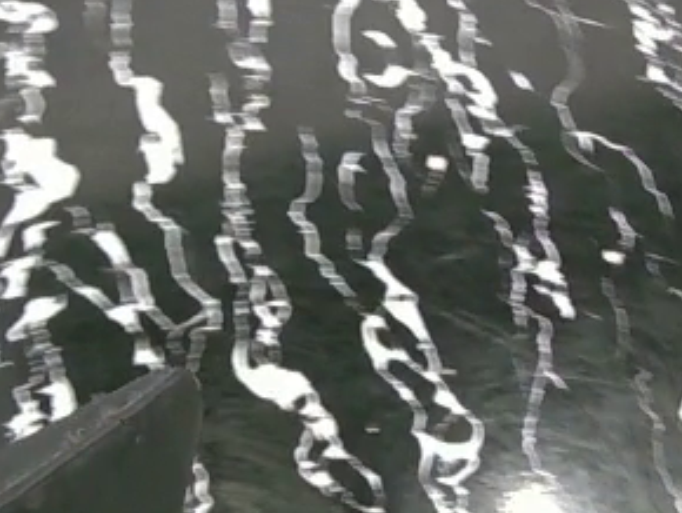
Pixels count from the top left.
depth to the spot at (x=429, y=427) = 380 mm
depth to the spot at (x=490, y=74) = 431 mm
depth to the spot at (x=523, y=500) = 370 mm
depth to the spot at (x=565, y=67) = 432 mm
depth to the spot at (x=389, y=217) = 410 mm
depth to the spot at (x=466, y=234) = 407 mm
